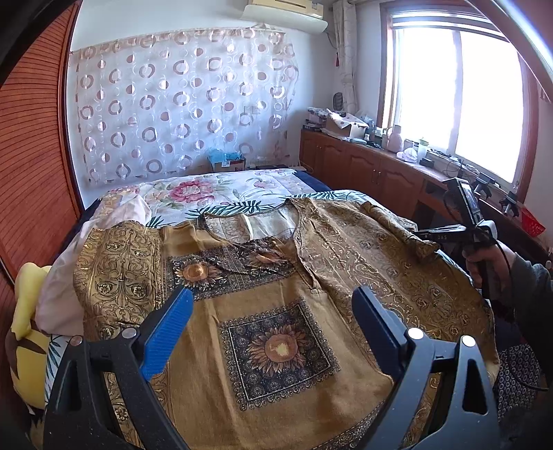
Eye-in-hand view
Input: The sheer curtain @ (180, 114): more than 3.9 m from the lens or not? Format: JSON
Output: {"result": false}
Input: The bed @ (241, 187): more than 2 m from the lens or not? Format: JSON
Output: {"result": false}
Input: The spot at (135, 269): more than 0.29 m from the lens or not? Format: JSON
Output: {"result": false}
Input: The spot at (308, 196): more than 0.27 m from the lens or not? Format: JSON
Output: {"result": true}
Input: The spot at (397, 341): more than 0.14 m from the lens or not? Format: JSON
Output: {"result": false}
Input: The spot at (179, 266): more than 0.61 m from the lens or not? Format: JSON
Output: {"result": false}
